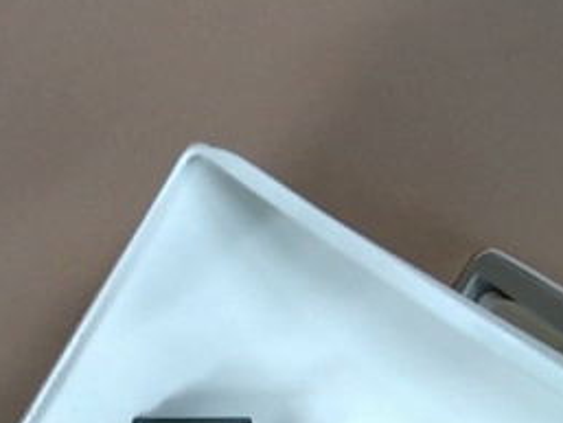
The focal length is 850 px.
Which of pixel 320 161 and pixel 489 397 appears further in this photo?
pixel 320 161

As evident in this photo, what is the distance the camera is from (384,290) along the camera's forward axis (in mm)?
222

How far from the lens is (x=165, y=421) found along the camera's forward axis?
0.233 m

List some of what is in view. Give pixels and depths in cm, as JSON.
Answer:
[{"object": "drawer floor", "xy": [362, 364], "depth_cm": 23.3}]

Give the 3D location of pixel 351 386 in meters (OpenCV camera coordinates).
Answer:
(0.018, 0.047, 0.235)

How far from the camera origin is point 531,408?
0.774 feet

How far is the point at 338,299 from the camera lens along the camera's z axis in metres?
0.226

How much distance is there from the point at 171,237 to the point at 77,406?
0.184 feet

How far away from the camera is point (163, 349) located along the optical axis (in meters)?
0.231

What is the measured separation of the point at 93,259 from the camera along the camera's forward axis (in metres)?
0.370

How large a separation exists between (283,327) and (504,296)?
0.167 m

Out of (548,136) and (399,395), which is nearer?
(399,395)

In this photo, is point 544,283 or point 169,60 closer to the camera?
point 169,60

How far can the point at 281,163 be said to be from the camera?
0.371 metres

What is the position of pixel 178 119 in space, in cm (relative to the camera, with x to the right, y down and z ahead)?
(-4.5, -4.0, 36.1)

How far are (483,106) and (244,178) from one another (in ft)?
0.675

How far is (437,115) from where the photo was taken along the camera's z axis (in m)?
0.375
